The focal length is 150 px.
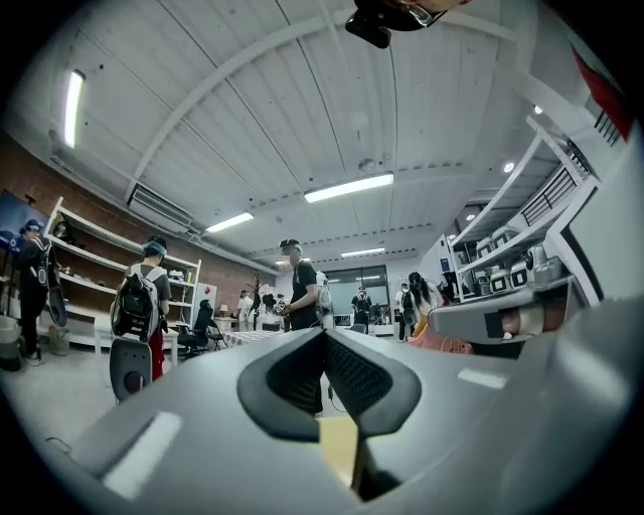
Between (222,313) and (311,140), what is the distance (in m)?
4.23

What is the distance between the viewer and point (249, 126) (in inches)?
47.85

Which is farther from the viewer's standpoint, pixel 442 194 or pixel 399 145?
pixel 442 194

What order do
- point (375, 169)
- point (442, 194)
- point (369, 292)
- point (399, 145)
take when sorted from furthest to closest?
point (369, 292) > point (442, 194) > point (375, 169) > point (399, 145)

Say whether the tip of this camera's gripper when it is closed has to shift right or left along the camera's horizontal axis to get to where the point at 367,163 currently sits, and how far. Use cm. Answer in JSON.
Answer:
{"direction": "right", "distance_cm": 63.8}

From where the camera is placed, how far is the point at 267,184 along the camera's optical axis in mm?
1999

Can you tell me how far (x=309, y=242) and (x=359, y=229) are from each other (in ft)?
4.09

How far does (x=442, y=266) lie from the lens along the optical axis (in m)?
4.30

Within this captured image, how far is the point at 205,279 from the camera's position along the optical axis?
3225 mm

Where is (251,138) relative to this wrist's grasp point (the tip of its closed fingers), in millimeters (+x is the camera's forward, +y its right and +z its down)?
(1239, -744, -1344)

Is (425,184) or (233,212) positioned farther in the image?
(233,212)

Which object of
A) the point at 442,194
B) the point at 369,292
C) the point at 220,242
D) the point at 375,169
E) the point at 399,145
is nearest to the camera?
the point at 399,145

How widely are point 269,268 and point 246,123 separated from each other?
4029mm

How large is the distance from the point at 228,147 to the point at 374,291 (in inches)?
201.05

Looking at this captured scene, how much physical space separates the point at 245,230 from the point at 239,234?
8.98 inches

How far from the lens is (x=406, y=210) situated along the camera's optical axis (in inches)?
102.83

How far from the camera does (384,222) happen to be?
9.833 ft

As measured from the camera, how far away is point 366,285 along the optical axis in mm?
4870

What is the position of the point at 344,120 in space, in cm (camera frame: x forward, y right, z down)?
(123.7, 27.6, -138.4)

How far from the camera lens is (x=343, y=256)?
454.6cm

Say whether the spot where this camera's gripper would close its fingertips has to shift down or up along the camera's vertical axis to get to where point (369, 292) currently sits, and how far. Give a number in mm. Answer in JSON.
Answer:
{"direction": "down", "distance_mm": 1202}

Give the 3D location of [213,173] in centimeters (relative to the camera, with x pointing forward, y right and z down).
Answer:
(167.6, -141.2, -110.8)

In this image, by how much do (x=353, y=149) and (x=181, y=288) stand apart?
12.401 feet

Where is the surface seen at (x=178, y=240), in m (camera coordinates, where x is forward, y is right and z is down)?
(2.675, -3.111, -0.311)

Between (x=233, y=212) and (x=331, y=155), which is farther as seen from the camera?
(x=233, y=212)

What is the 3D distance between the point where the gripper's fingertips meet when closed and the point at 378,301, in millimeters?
5186

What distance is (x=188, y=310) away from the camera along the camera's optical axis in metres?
2.40
